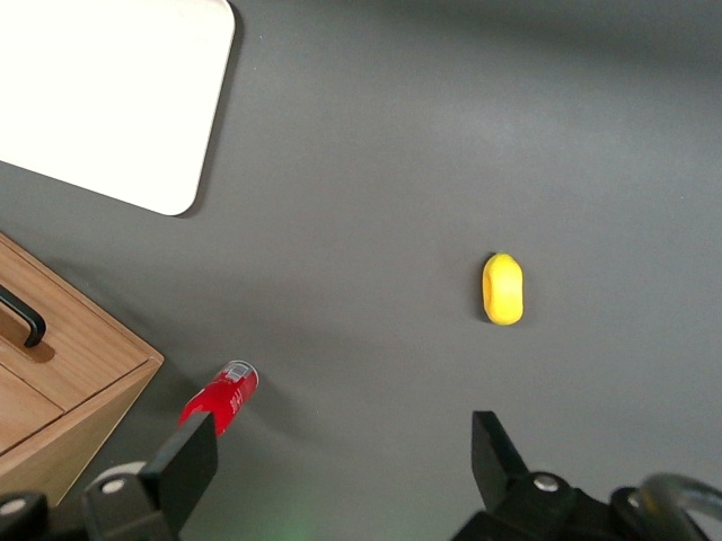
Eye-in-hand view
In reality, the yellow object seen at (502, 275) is 4.3 cm wide.
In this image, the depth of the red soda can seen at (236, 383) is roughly 53.1 cm.
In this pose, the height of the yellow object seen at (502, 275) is 5.4 cm.
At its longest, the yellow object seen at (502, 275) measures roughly 8.4 cm.
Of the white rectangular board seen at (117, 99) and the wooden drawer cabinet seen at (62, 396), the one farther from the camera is the white rectangular board.
